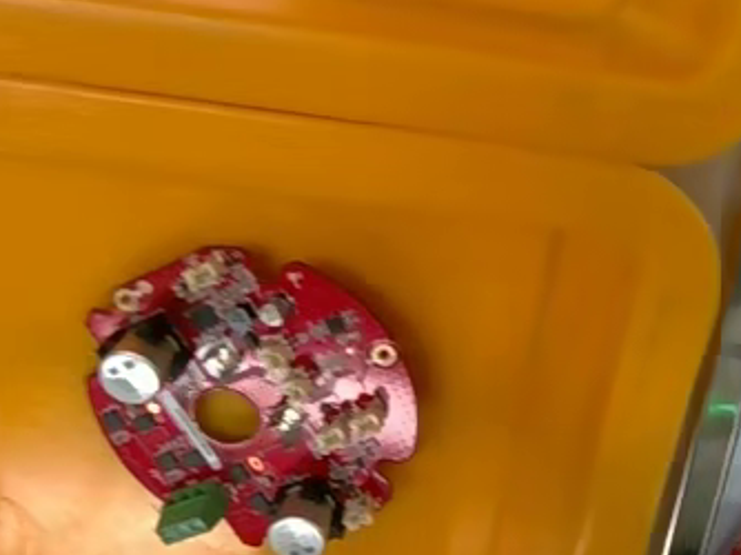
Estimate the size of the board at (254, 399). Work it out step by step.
True span: about 8.6 cm
Edge pixels: (183, 256), (327, 544)
Span in pixels = sqrt((327 - 183)^2 + (544 - 256)^2) = 322 px
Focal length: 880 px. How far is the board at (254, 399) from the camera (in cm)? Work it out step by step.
Depth = focal length * true span / span in pixels = 880 * 8.6 / 322 = 23.5 cm
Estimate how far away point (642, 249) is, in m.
0.170
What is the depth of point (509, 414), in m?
0.254
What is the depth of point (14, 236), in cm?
22.7
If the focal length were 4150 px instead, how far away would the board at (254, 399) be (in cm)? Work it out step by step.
Depth = focal length * true span / span in pixels = 4150 * 8.6 / 322 = 110.8 cm
